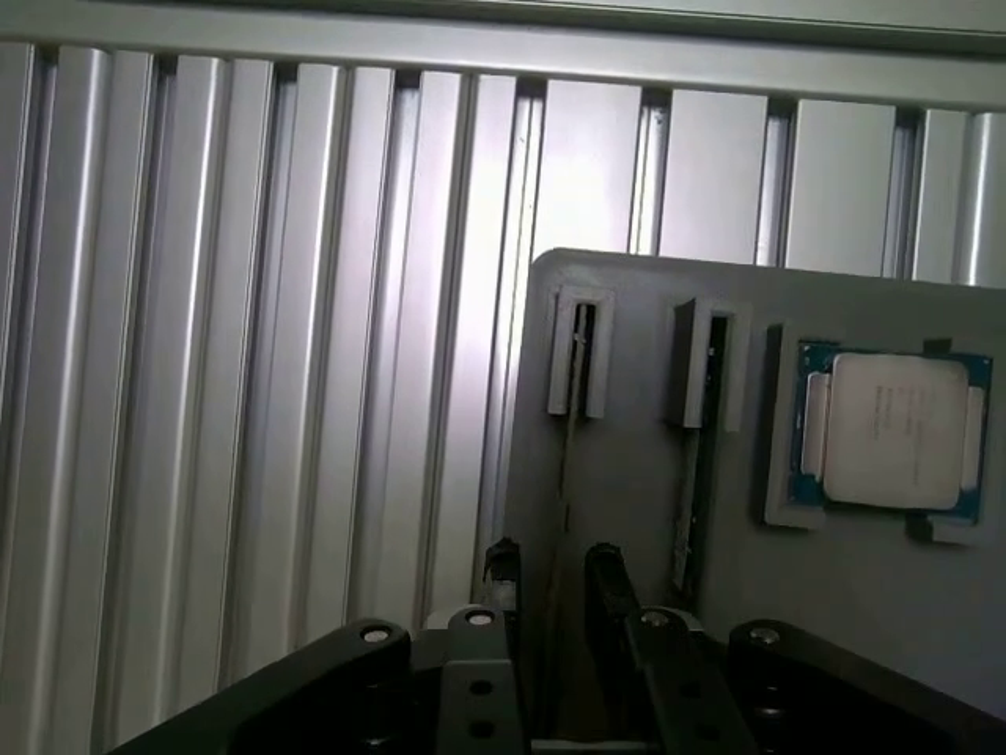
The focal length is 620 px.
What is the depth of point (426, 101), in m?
0.20
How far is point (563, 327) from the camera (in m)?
0.17
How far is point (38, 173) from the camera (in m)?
0.20
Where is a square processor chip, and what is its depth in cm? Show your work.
Pixel: (888, 436)
Edges: (796, 421), (983, 438)
Size in pixels = √((983 - 796)² + (438 - 421)²) = 188 px
Real size ≈ 5.2 cm
Depth = focal length × real size / size in pixels = 620 × 5.2 / 188 = 17.1 cm
